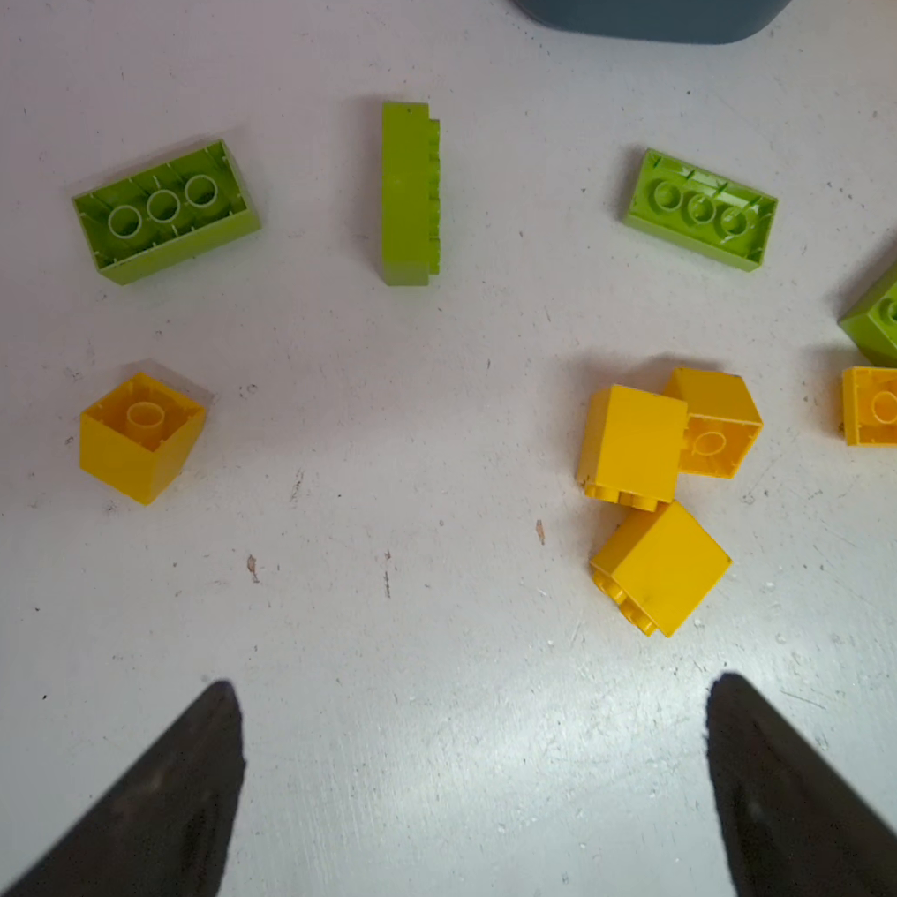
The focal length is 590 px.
Would light from a torch held at the green lego near 170,212 have to travel right or left across the picture to reach the lime green brick near 411,128? right
If a hand at the photo's centre retreats from the green lego near 170,212, does it go left or right? right
